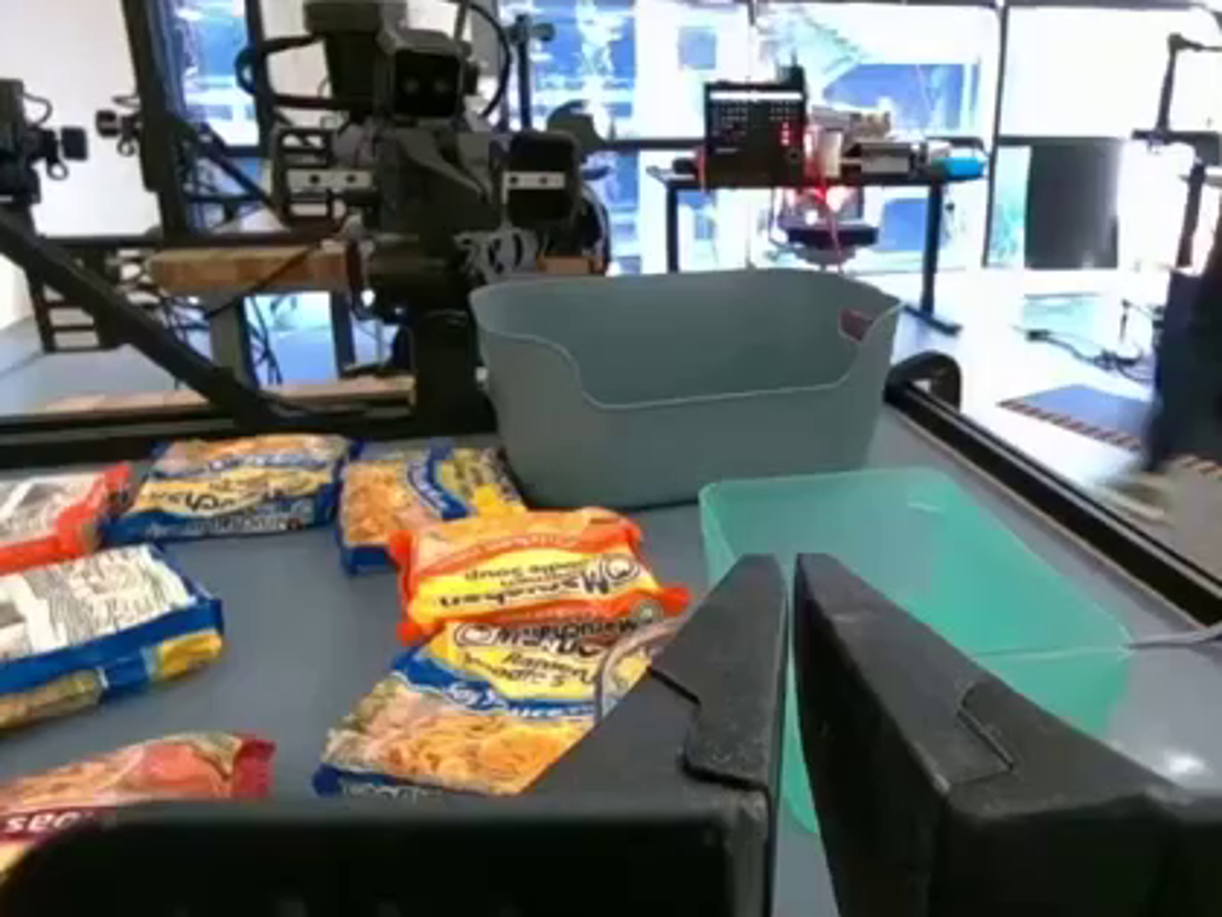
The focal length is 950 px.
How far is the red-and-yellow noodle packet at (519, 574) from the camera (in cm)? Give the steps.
Physical span ≈ 11.0 cm
Edge pixels: (402, 584), (640, 564)
Span in the image = √((640 - 402)² + (584 - 564)²) = 239 px
Depth = focal length · physical span / span in the image = 950 · 11.0 / 239 = 43.7 cm
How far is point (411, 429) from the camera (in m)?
0.72
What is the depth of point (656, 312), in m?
0.74
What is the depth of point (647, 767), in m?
0.06
